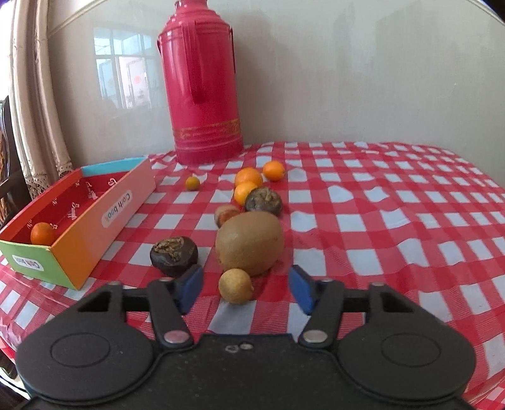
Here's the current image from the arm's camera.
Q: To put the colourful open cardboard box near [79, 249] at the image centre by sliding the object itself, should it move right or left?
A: right
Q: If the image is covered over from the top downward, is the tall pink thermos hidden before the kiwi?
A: yes
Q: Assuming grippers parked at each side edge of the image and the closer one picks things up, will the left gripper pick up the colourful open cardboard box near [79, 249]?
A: yes
